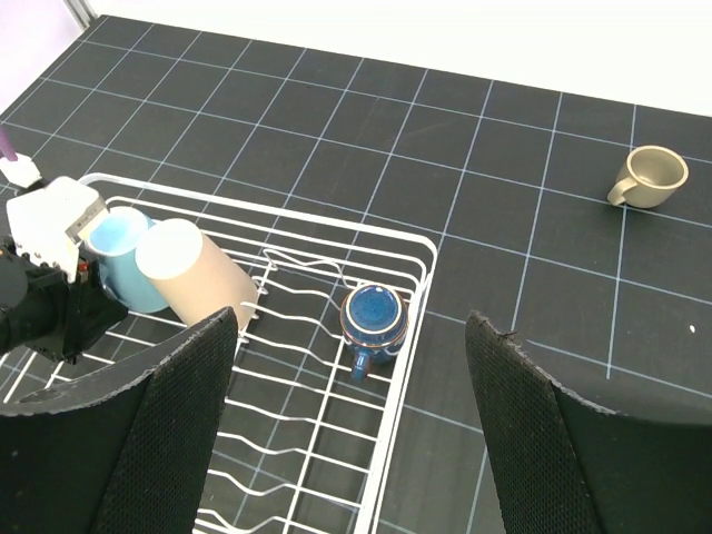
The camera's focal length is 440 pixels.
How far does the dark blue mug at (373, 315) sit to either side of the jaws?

1.6 cm right

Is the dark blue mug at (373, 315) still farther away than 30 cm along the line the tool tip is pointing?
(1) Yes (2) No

2

